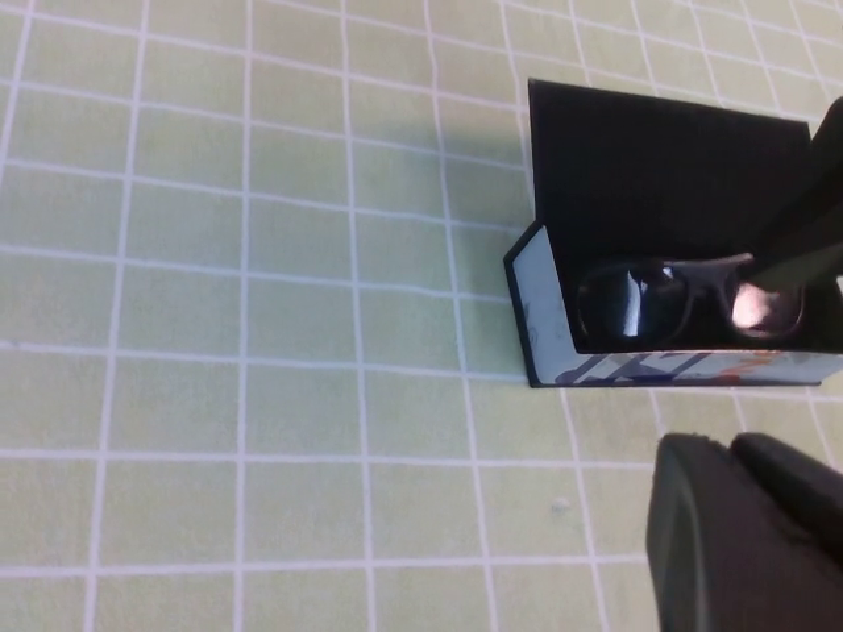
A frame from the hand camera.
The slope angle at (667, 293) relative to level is 6°.
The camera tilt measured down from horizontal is 57°.
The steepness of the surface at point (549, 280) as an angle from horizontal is 83°.
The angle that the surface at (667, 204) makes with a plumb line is 81°.
